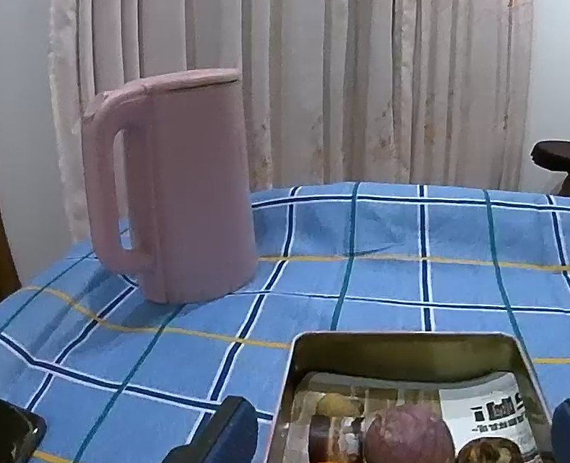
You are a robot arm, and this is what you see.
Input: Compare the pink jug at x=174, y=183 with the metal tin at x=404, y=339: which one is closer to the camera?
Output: metal tin
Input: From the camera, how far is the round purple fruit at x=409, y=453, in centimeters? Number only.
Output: 18.8
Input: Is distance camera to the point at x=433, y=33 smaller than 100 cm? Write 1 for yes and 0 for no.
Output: 0
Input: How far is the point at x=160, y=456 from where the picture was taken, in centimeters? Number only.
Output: 24.9
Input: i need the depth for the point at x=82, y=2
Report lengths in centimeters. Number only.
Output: 77.6
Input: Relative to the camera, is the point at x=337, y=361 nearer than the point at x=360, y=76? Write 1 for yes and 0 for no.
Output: 1
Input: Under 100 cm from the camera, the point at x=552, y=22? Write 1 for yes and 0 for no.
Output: 0
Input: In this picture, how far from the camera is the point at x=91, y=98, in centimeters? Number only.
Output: 85.5
